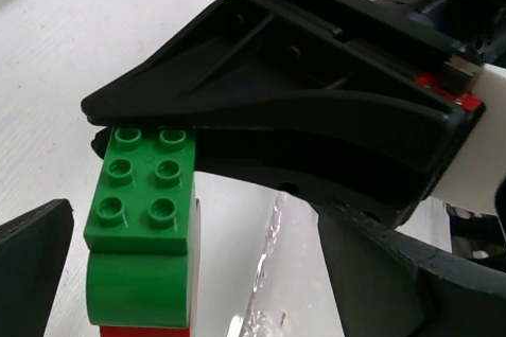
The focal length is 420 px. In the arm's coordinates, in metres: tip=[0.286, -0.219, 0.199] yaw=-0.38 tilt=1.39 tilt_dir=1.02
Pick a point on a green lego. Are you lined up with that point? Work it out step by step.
Green lego: at (140, 210)
Going straight down, the gripper lands at: (1, 275)
Gap right in the picture ≈ -0.028 m (measured in the arm's xy plane; from this camera angle, the point appears right of the landing spot)
Gap up in the picture ≈ -0.009 m (measured in the arm's xy plane; from this camera angle, the point appears above the landing spot)
Picture right, in the arm's axes = (cos(yaw), sin(yaw)) = (cos(-0.38), sin(-0.38)) = (0.929, -0.371)
Picture up, in the arm's axes = (-sin(yaw), cos(yaw)) = (0.371, 0.929)
Move = gap right · picture right + gap up · picture up = -0.028 · (0.929, -0.371) + (-0.009) · (0.371, 0.929) = (-0.029, 0.002) m
Goal = tip + move = (0.286, -0.219) + (-0.029, 0.002) = (0.257, -0.217) m
Distance to move = √((-0.029)² + 0.002²) = 0.029 m
Lined up (within 0.02 m)? 0.029 ≥ 0.02, so no
